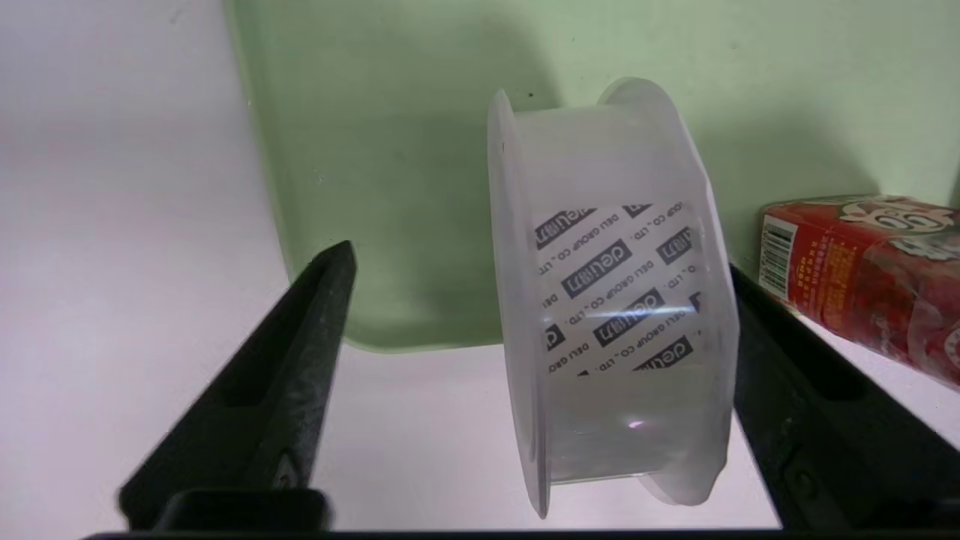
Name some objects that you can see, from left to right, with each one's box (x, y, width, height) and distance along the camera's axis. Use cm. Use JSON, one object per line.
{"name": "green tray", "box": [226, 0, 734, 351], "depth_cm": 16.1}
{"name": "red snack package", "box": [759, 195, 201, 193], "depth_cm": 12.9}

